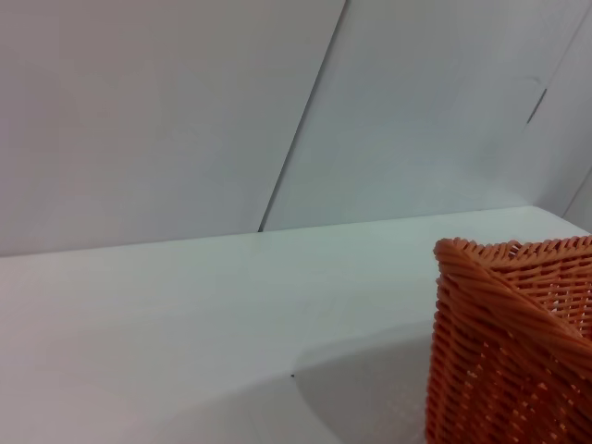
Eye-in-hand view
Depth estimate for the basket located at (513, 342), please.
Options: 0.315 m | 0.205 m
0.205 m

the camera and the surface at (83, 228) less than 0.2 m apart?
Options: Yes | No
No

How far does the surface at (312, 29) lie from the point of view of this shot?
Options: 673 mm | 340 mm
340 mm

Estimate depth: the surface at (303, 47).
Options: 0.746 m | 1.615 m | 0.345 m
0.345 m

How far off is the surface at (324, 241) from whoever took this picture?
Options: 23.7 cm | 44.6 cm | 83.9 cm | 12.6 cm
44.6 cm

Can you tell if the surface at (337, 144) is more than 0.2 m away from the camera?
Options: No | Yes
Yes

